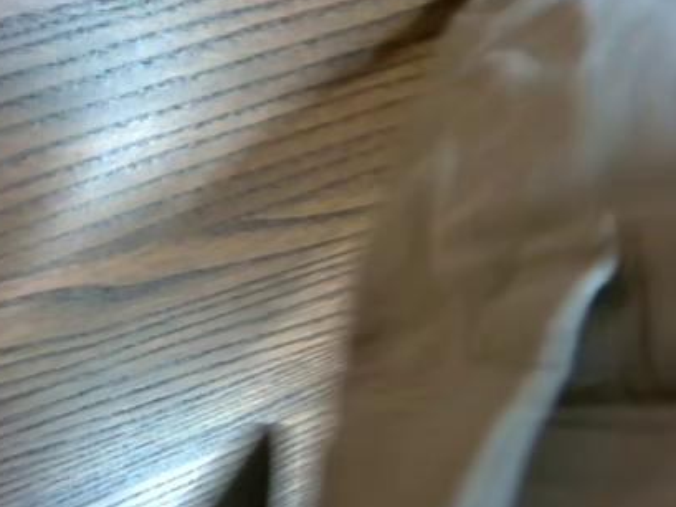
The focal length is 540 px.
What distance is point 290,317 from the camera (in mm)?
206

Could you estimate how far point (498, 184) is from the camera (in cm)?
24.3

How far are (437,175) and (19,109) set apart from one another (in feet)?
0.512

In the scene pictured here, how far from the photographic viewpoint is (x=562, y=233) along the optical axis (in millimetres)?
245

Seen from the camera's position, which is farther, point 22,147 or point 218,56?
point 218,56

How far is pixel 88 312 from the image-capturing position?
0.170m

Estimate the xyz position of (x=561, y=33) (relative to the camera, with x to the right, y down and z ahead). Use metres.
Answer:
(0.104, -0.103, 0.254)

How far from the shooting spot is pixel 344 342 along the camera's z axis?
221mm

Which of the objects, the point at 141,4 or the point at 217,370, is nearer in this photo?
the point at 141,4

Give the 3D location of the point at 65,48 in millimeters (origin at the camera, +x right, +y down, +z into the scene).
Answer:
(-80, -60, 156)

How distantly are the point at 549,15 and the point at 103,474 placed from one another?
26.5 cm

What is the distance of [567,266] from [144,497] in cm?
19.5

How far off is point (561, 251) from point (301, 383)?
5.05 inches

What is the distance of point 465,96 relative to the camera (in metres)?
0.233

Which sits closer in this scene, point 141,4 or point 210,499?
point 141,4

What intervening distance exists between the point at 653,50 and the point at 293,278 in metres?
0.225

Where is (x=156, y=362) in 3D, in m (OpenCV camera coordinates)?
(-0.063, 0.038, 0.183)

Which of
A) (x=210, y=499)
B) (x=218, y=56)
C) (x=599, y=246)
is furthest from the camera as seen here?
(x=599, y=246)

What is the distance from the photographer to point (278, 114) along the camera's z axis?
191mm

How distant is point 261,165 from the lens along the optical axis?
191mm

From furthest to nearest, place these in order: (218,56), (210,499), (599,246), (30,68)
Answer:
(599,246) → (210,499) → (218,56) → (30,68)

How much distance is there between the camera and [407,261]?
22.8 cm

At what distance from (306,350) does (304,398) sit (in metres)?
0.020
